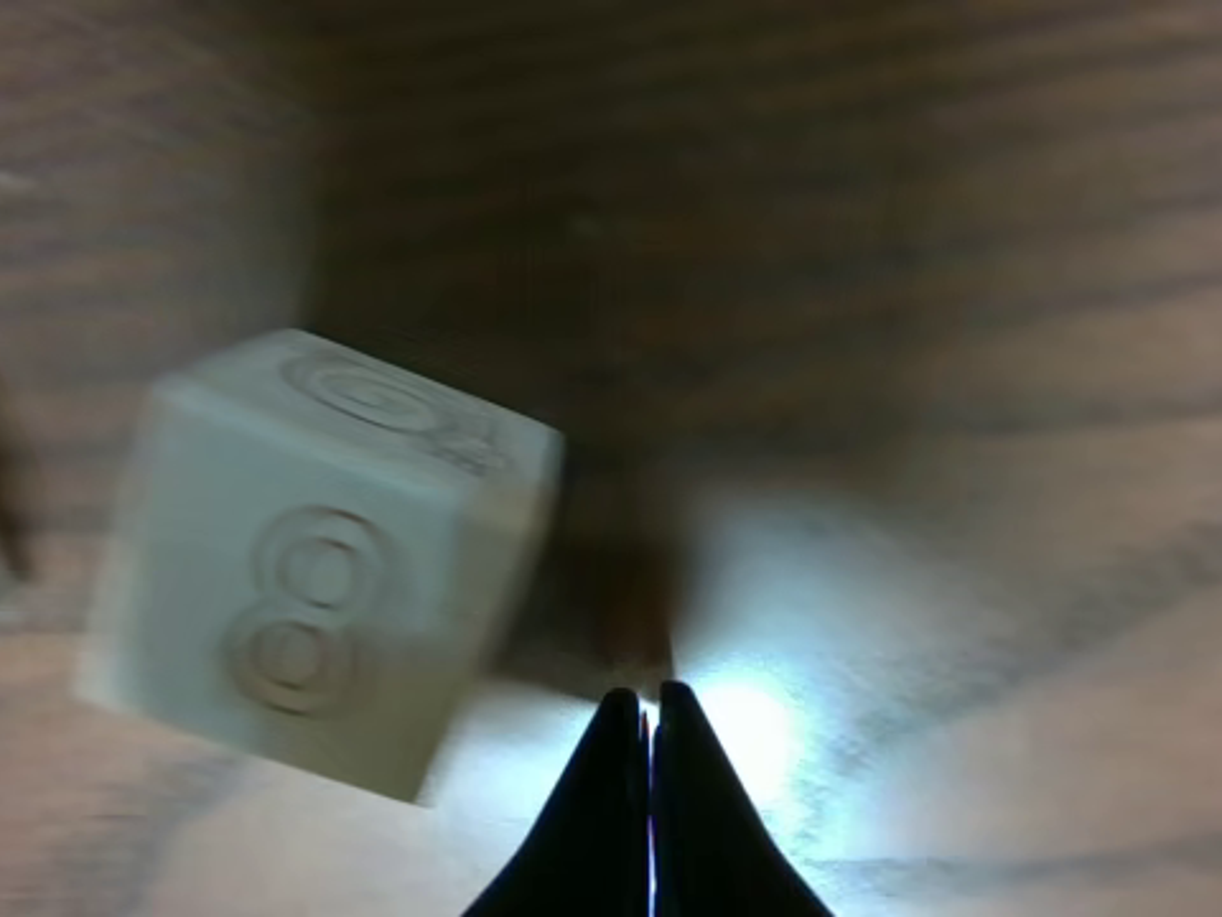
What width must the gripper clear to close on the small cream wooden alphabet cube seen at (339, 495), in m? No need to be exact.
Around 0.03 m, I'd say.
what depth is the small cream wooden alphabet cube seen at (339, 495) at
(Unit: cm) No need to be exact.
Estimated at 6 cm.
